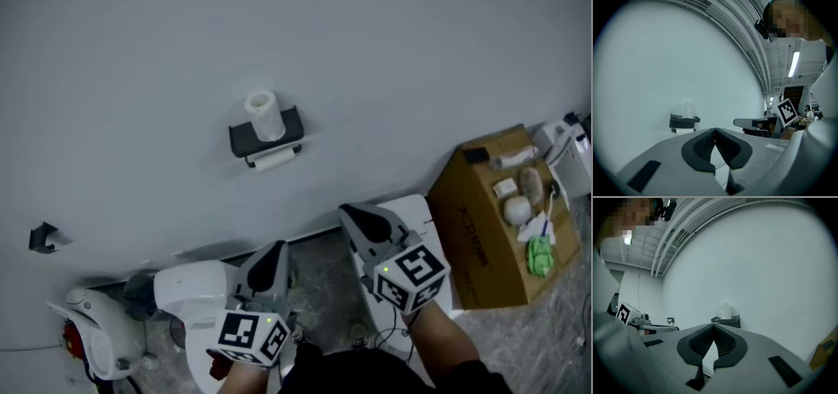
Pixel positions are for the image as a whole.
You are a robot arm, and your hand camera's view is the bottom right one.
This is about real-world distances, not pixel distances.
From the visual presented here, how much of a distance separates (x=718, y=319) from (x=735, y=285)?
0.26 meters

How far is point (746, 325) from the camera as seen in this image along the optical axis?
0.34 m

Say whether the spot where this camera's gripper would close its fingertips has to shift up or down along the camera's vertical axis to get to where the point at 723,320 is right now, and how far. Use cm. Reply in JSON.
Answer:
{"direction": "down", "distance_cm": 10.5}

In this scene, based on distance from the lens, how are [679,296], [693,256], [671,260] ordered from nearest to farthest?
[693,256] < [679,296] < [671,260]

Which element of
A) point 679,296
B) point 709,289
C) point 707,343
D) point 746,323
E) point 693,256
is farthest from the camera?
point 679,296

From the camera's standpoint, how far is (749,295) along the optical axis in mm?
350

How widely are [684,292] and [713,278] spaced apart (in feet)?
1.66

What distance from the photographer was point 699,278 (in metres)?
0.62

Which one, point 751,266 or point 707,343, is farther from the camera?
point 751,266

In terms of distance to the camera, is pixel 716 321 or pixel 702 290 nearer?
pixel 716 321

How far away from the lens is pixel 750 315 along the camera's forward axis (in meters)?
0.34

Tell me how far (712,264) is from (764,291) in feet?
1.64

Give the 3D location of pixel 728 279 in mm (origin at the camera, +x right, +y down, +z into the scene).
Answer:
(110, -123, 439)

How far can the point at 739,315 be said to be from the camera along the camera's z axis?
374 mm

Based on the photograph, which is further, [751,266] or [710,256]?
[710,256]

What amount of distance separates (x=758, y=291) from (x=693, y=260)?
2.830ft

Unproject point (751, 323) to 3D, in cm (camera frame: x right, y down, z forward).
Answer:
(24.9, 19.2, 32.3)

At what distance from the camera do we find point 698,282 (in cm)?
62.8

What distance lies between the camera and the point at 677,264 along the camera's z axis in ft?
3.58

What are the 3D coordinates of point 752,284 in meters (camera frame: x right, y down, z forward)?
(0.253, -0.066, 0.344)

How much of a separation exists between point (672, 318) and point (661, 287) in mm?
1638

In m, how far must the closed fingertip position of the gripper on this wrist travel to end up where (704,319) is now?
0.48

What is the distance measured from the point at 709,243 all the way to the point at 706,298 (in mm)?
708

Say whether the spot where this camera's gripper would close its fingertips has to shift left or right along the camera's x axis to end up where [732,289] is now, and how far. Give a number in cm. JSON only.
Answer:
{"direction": "right", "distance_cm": 14.0}

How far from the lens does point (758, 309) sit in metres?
0.31

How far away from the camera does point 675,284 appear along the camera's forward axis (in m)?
1.00

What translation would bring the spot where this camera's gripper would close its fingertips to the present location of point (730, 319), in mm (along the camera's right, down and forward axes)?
(100, 92, 208)
